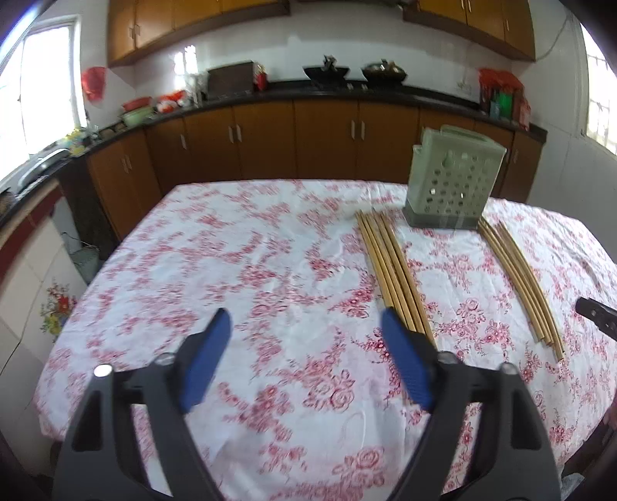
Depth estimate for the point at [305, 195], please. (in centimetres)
39.2
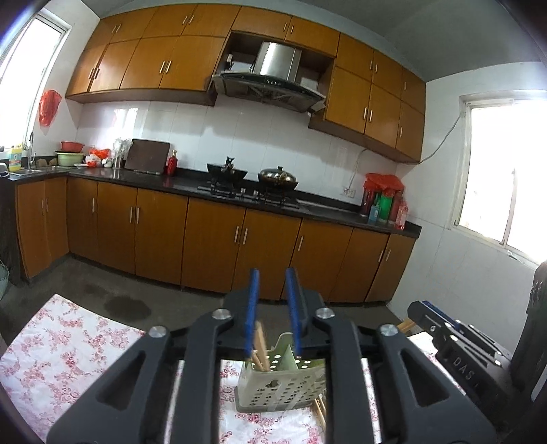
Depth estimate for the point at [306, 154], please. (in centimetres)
185.8
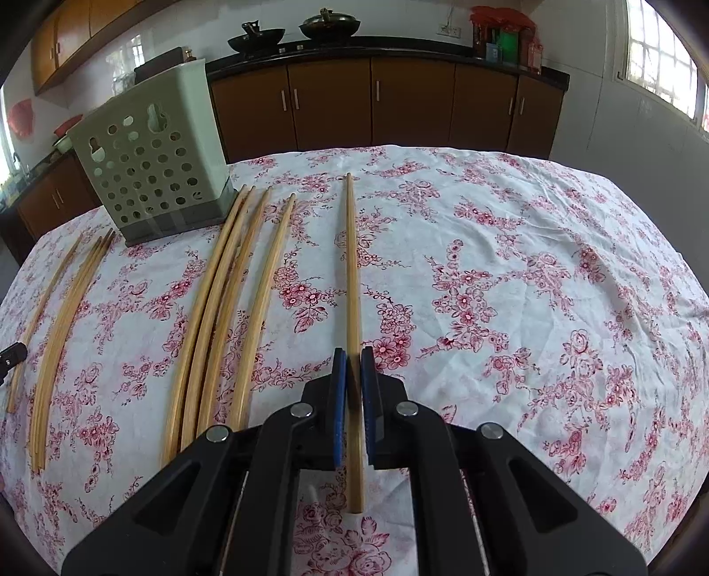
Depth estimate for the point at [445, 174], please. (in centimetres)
26.6
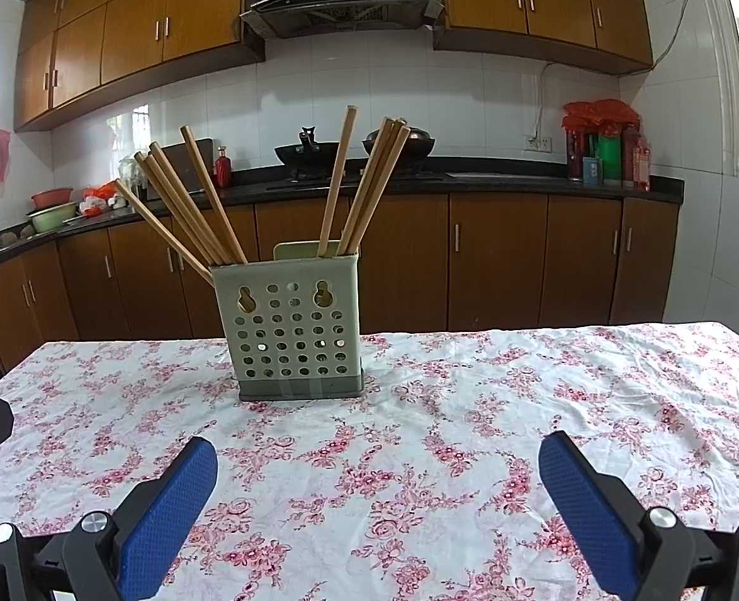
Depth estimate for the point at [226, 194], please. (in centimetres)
155.3
